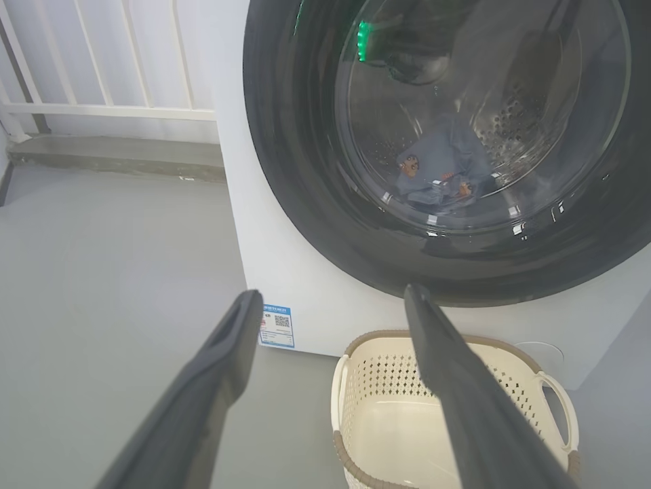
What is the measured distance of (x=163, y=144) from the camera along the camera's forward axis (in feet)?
4.877

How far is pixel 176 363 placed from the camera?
25.77 inches

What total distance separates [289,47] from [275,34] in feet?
0.059

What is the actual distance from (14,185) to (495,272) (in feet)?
6.032

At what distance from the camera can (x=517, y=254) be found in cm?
39.2

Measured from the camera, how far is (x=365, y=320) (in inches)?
21.92

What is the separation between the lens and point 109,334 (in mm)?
724

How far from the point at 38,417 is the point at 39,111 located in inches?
57.01

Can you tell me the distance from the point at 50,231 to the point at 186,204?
42.7 cm

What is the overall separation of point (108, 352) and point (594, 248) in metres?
0.847

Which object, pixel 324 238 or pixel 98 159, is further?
pixel 98 159

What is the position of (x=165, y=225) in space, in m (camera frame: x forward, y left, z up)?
(1.109, 0.520, 0.059)

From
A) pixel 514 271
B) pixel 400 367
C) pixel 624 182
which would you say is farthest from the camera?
pixel 400 367

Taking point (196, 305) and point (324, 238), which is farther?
point (196, 305)

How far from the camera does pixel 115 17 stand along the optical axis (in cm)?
119.3

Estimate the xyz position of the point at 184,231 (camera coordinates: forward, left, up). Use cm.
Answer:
(108.6, 44.9, 3.9)

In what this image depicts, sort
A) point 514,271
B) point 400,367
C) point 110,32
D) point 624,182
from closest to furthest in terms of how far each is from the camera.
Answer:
point 624,182 < point 514,271 < point 400,367 < point 110,32

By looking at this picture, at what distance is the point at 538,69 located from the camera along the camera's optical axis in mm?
331

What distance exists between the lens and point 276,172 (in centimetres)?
42.2

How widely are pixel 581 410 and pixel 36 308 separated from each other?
46.87 inches

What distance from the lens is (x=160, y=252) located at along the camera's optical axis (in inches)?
39.14

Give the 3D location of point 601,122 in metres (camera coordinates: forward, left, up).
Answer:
(0.325, -0.288, 0.128)

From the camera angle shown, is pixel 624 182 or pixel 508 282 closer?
pixel 624 182
